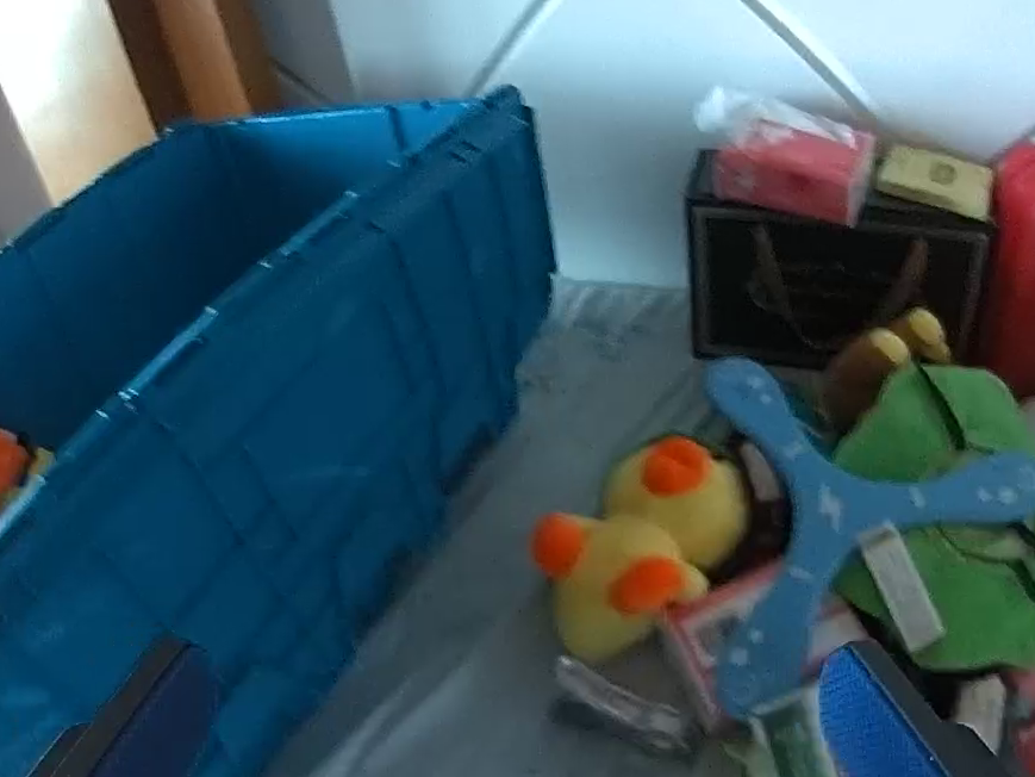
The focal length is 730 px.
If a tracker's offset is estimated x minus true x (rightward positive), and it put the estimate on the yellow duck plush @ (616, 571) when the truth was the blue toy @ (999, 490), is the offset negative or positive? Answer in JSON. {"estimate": "negative"}
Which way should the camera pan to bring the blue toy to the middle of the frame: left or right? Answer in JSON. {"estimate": "right"}
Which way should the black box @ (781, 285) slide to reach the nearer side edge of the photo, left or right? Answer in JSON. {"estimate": "right"}
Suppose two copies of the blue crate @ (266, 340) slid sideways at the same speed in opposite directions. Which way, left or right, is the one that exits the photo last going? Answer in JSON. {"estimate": "right"}
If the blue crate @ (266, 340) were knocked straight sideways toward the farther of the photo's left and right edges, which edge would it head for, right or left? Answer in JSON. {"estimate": "right"}
